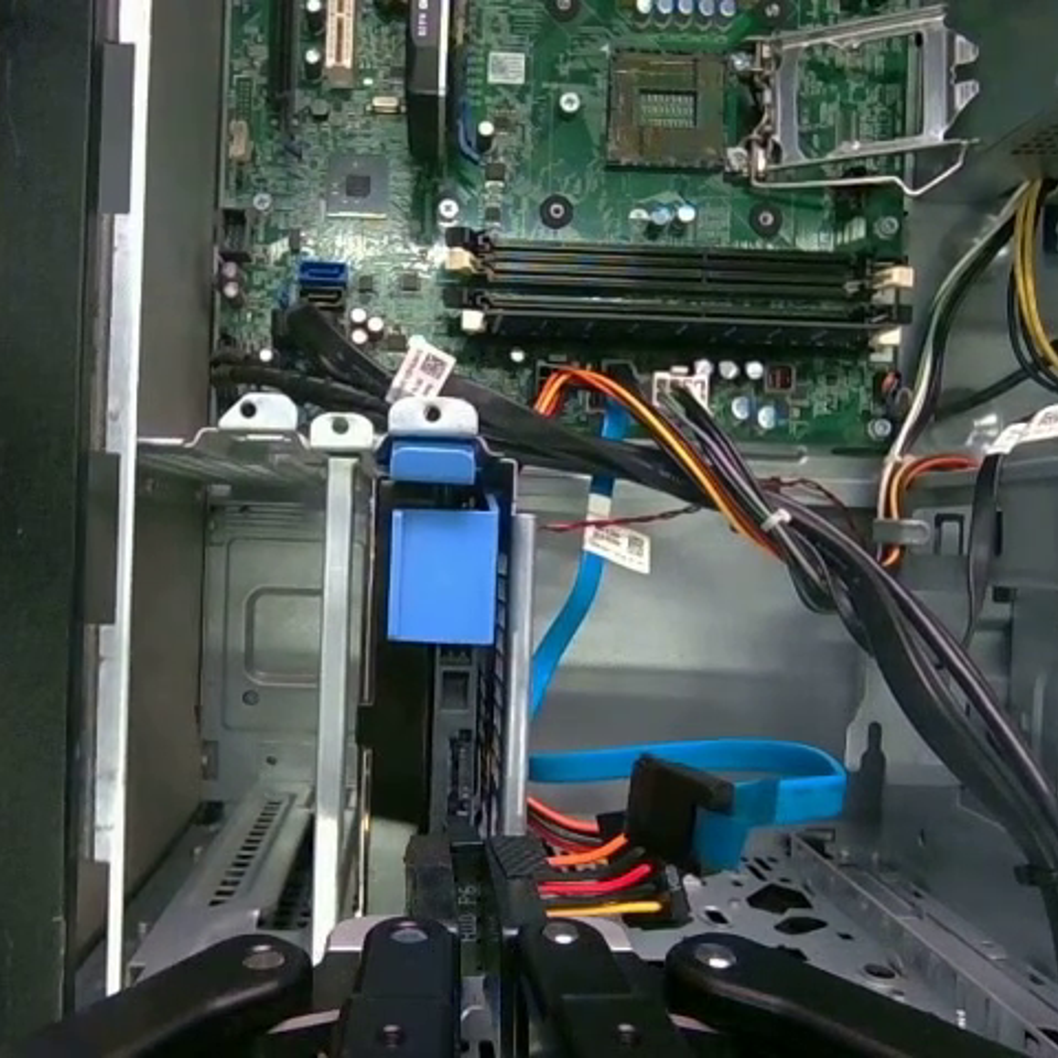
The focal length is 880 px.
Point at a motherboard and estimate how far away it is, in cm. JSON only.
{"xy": [523, 186], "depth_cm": 31.2}
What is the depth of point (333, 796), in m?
0.18
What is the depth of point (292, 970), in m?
0.10
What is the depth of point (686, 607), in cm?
33.0
